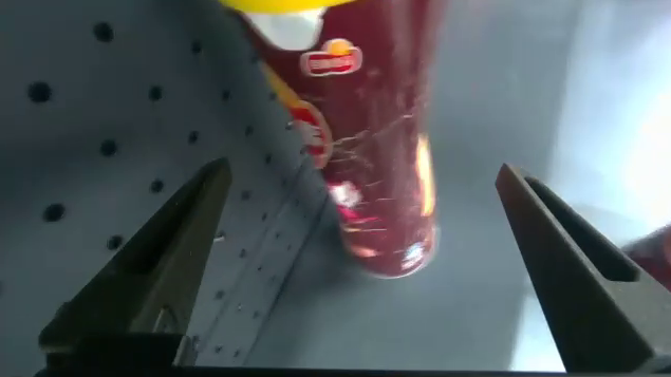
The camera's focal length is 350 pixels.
1. What's the range from the camera to the point at column 345, row 252?
Maybe 26.7 centimetres.
2. please estimate depth for the point at column 104, row 176
Roughly 12.3 centimetres from the viewpoint.
3. Is the point at column 114, row 298 out past 4 centimetres from the camera? Return a boolean.
true
4. Depth to the point at column 298, row 54, please.
I'd say 10.1 centimetres.
5. Which of the point at column 455, row 89 and the point at column 646, row 342 is at the front, depth-wise?
That would be the point at column 646, row 342.
